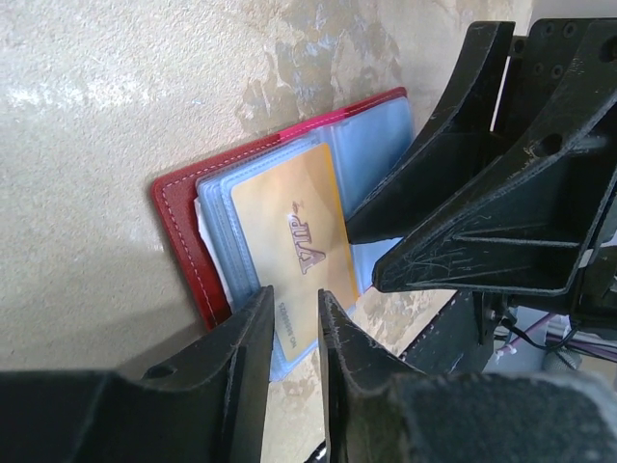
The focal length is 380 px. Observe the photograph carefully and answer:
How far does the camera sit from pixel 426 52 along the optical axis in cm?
24.5

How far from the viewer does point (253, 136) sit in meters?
0.150

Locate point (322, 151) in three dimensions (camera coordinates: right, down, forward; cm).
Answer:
(0.3, -3.6, 16.5)

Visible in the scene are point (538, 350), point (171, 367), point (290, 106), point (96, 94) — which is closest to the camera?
point (171, 367)

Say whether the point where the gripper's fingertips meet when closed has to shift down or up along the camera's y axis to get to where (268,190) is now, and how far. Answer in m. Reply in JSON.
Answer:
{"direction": "up", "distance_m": 0.041}

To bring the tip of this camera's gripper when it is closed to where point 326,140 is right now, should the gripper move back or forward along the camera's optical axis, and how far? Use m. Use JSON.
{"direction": "forward", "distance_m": 0.020}

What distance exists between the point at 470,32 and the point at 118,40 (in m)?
0.152

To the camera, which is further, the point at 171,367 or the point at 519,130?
the point at 519,130

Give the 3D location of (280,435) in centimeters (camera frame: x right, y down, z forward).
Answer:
(-1.7, 10.1, 18.8)

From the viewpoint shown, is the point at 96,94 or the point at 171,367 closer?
the point at 171,367

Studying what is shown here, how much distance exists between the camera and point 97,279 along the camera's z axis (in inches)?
4.50

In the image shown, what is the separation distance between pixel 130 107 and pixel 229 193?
0.041 meters

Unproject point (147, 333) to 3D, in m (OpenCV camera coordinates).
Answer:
(-0.057, 0.034, 0.129)

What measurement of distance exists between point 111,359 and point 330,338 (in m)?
0.076

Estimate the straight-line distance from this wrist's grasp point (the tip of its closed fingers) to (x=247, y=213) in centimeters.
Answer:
3.7

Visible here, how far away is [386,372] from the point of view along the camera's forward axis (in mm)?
71

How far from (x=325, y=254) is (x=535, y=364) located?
649 millimetres

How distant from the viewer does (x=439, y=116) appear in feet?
0.586

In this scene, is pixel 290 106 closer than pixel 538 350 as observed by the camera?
Yes

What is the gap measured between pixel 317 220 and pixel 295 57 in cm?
7.1

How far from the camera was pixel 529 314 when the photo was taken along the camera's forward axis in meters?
0.506

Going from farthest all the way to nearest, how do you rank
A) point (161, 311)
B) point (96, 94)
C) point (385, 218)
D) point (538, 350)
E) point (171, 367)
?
point (538, 350) > point (385, 218) > point (161, 311) > point (96, 94) > point (171, 367)

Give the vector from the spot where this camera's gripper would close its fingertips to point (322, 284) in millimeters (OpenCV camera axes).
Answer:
(12, -1, 28)

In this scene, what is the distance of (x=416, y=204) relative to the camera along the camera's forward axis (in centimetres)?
18.8

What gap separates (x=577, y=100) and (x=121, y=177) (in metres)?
0.151

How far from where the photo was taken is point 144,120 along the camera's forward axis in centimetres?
11.8

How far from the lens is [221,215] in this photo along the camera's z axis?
13.2 cm
